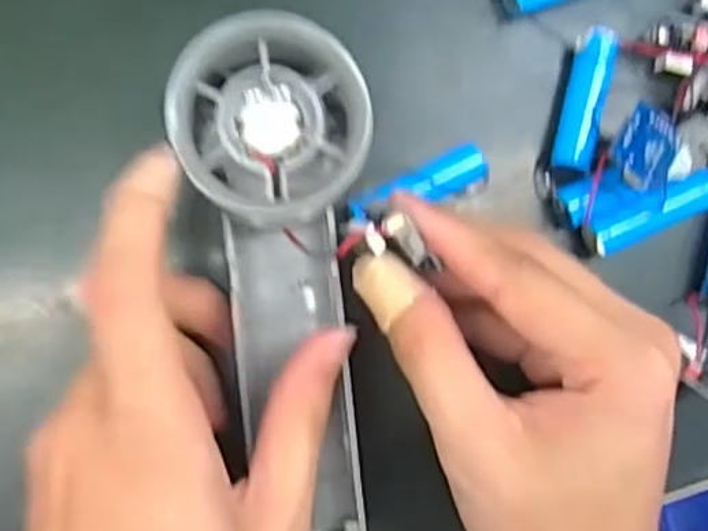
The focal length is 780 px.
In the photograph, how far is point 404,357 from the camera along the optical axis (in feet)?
0.739

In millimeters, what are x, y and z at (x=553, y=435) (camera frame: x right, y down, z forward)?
(55, 46, 213)

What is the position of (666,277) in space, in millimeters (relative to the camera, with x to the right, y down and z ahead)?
(122, 5, 302)

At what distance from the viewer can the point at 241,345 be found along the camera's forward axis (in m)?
0.243

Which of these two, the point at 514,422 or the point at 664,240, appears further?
the point at 664,240

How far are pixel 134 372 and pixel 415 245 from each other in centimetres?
8.3

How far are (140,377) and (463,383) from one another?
0.288 feet

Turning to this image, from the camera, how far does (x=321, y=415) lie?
231mm

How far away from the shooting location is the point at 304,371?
230mm

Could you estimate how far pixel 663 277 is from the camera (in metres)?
0.303

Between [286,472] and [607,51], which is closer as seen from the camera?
[286,472]

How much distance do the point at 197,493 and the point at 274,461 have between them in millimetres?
28

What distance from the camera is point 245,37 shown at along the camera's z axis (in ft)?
0.736

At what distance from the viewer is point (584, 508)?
0.687 feet

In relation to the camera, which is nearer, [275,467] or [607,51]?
[275,467]

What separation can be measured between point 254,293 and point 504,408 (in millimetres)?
85

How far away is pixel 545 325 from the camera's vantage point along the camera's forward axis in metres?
0.211

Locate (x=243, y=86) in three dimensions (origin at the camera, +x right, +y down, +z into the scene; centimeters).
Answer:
(-3.3, -5.3, 23.0)

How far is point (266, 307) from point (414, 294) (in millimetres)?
52

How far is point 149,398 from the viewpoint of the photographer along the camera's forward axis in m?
0.197

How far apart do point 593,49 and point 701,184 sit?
0.062 meters
